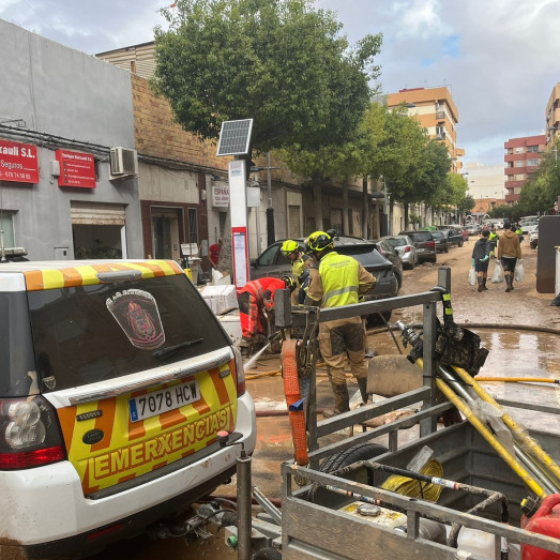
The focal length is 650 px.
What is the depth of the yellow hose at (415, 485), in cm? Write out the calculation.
Endpoints: (381, 486), (441, 486)
Actual span ≈ 28.7 cm
Apparent span = 441 - 381 = 60 px
Depth = focal length * actual span / apparent span = 650 * 28.7 / 60 = 310.9 cm
